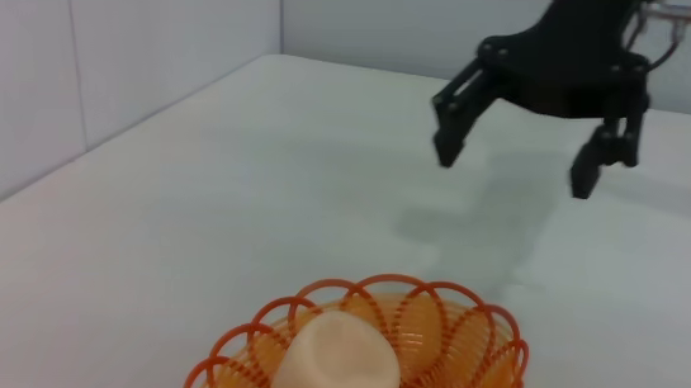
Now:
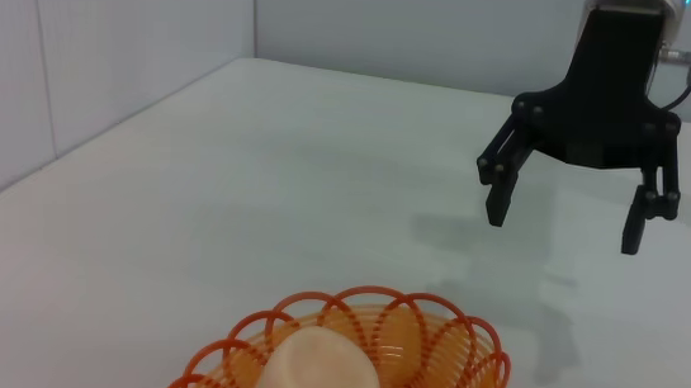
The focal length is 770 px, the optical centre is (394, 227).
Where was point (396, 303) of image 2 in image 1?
[417, 291]
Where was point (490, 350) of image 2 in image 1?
[509, 338]
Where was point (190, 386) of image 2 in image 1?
[216, 367]
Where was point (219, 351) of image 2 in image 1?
[244, 335]
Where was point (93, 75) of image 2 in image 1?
[122, 70]
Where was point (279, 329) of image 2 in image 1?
[302, 314]
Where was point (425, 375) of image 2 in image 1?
[445, 362]
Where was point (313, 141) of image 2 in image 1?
[336, 135]
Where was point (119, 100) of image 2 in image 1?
[147, 95]
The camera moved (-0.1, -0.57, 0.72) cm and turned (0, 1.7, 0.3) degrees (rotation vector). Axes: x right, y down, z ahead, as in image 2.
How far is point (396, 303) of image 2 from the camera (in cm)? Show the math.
In image 1: (417, 291)
Lens distortion: small
With the camera's turn undone = (417, 291) rotated by (0, -1.7, -0.3) degrees = (394, 291)
Disparity in y = 291 - 303 = -12 px
Pixels from centre = 291 - 227 = 64 px
Depth = (focal length * move down - pixels from centre * move ahead) / disparity = (770 * (-0.57) - 64 * 0.72) / (-12) = (-438.9 - 46.08) / (-12) = -484.98 / (-12) = 40.4 cm
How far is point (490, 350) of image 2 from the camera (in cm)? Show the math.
In image 1: (509, 338)
Lens distortion: small
With the camera's turn undone = (509, 338) rotated by (0, -1.7, -0.3) degrees = (486, 337)
Disparity in y = 337 - 350 = -13 px
Pixels from centre = 337 - 227 = 110 px
Depth = (focal length * move down - pixels from centre * move ahead) / disparity = (770 * (-0.57) - 110 * 0.72) / (-13) = (-438.9 - 79.2) / (-13) = -518.1 / (-13) = 39.9 cm
